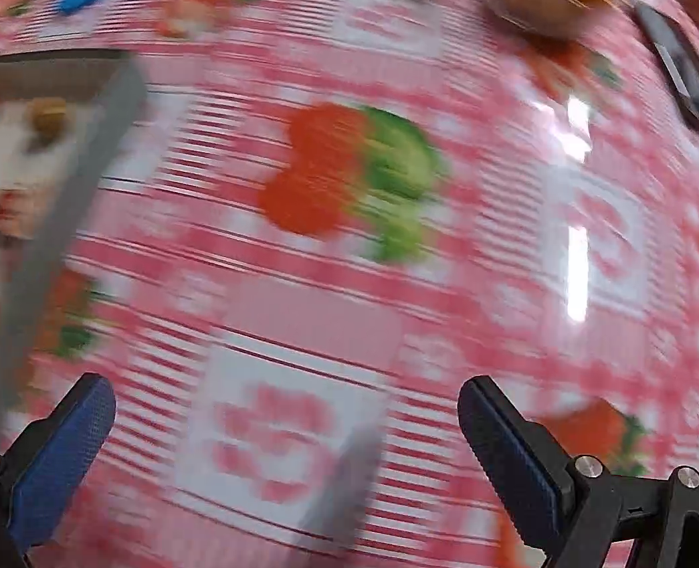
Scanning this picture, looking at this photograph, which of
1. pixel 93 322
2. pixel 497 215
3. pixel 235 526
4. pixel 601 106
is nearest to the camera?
pixel 235 526

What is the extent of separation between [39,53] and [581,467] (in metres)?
0.308

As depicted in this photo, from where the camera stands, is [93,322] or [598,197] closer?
[93,322]

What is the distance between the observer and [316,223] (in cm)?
17.2

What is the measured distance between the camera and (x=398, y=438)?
0.145 metres

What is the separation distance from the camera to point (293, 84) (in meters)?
0.198

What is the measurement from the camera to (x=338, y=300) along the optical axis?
0.530 ft

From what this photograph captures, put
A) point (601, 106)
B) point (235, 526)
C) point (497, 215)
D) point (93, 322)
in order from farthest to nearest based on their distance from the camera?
point (601, 106) → point (497, 215) → point (93, 322) → point (235, 526)

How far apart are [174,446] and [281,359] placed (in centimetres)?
5.4

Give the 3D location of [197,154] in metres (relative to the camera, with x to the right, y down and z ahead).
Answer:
(-0.072, -0.062, 0.181)

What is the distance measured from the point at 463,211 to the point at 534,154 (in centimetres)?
5.8

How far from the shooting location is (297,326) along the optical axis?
0.158 m

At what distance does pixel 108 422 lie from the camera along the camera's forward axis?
0.315 feet

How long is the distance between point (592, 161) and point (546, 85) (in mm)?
56

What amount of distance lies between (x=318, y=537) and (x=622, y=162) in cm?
24.0

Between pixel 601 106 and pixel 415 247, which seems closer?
pixel 415 247

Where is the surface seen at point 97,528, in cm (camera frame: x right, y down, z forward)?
(-9.7, 10.4, 12.4)

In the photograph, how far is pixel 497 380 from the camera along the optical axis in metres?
0.153

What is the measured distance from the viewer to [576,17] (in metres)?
0.192

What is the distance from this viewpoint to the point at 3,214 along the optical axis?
0.144 metres

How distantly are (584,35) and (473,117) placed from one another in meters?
0.129

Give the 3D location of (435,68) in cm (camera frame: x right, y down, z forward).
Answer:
(5.2, -11.9, 20.7)

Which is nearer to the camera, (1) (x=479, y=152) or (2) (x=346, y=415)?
(2) (x=346, y=415)
